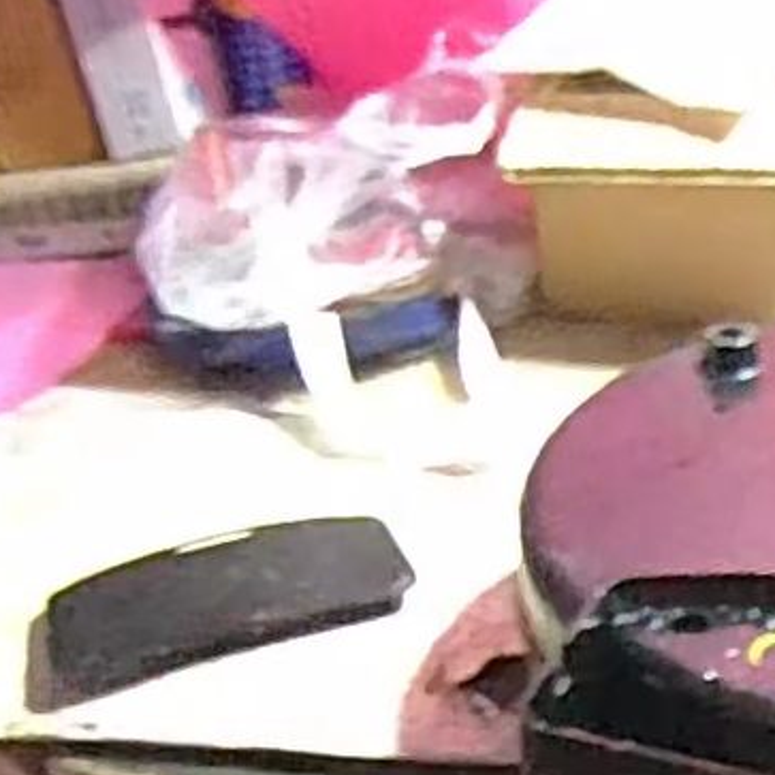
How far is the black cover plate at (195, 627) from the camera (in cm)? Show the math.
Edge pixels: (26, 659), (403, 551)
Real size ≈ 17.7 cm
Size in the image = √((403 − 26)² + (659 − 551)²) = 392 px
Focal length ≈ 1350 px
Depth = focal length × real size ÷ size in the image = 1350 × 17.7 ÷ 392 = 61.0 cm
